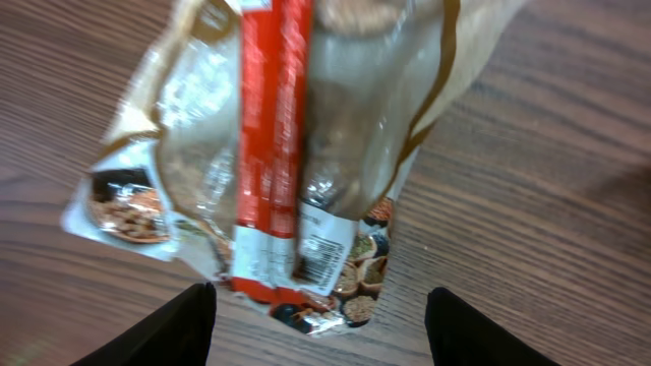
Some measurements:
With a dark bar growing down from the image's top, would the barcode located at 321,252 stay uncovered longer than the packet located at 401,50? Yes.
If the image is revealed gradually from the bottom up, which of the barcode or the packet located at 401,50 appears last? The packet.
